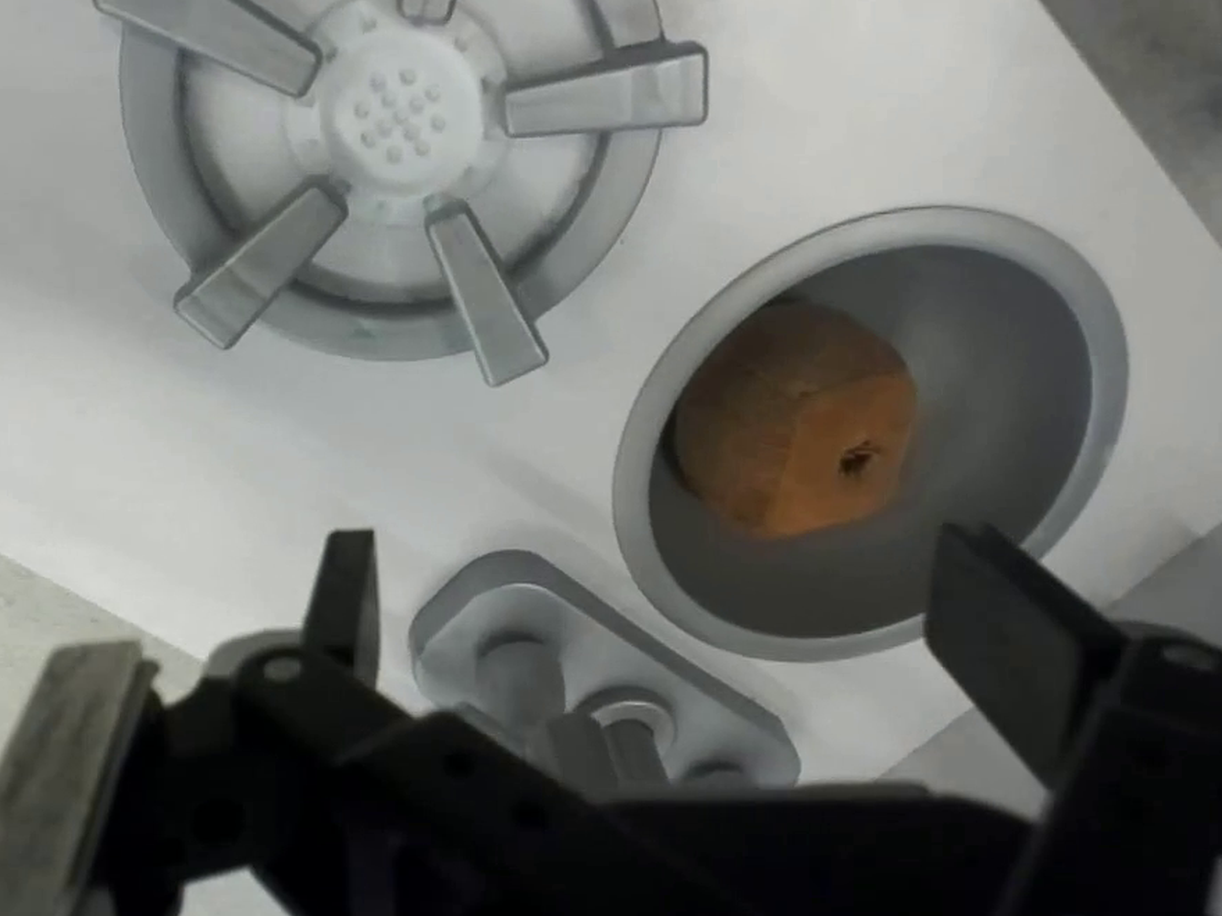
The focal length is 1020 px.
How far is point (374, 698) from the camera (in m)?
0.11
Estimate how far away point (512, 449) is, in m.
0.33
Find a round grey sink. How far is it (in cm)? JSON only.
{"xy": [1004, 359], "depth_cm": 34.9}
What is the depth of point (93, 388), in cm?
30.3
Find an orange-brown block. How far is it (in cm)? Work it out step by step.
Position in the image: (811, 427)
Endpoints: (730, 525), (867, 328)
Apparent size = sqrt((867 - 730)^2 + (525 - 328)^2) = 240 px
Actual size ≈ 8.1 cm
Distance from the camera = focal length * actual size / apparent size = 1020 * 8.1 / 240 = 34.4 cm
